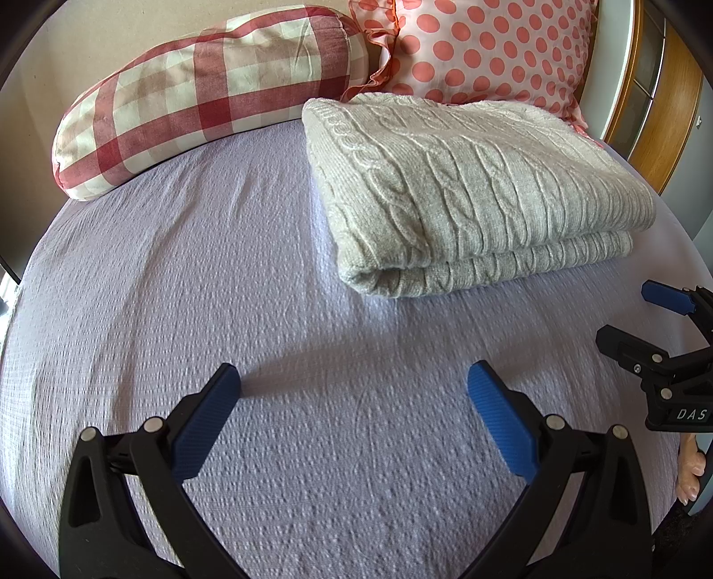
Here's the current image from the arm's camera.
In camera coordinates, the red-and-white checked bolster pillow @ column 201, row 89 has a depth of 18.3 centimeters.
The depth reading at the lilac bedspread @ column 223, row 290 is 14.4 centimeters.
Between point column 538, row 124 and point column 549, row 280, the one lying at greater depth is point column 538, row 124.
